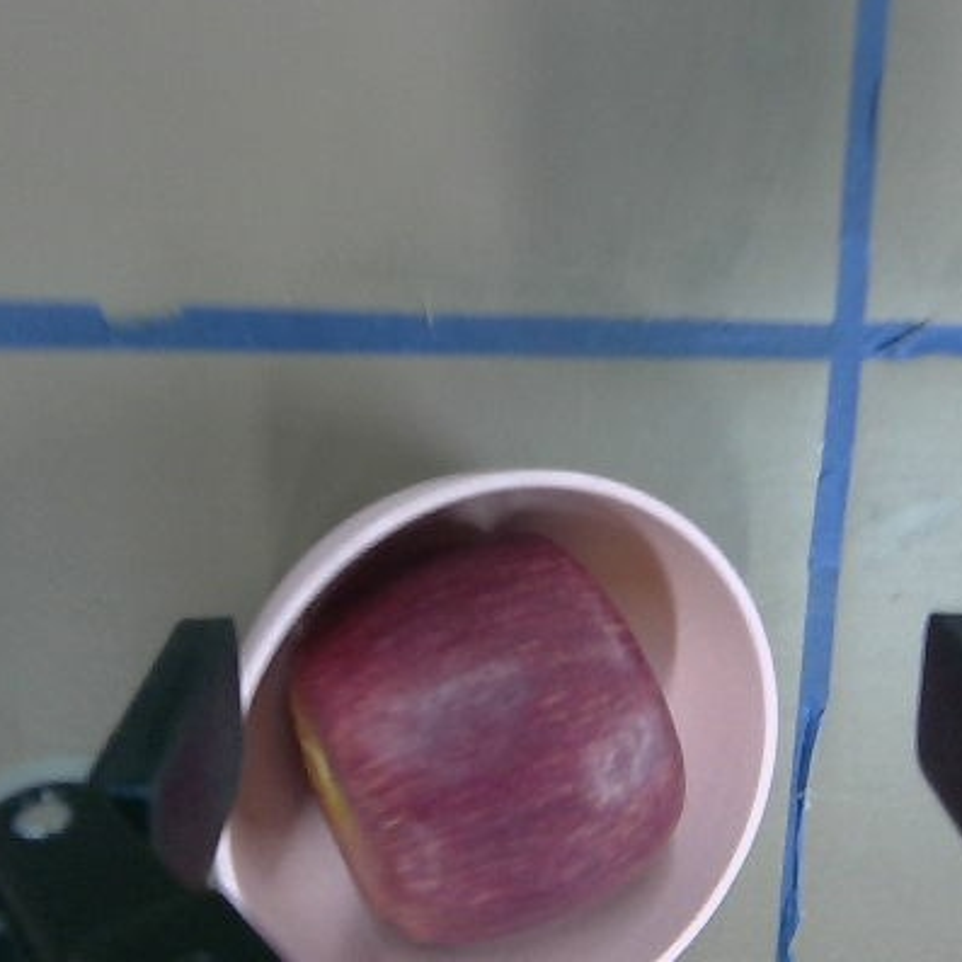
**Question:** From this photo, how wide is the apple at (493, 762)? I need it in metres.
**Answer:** 0.072 m

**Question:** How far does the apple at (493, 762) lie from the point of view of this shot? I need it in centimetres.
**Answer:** 22.3 cm

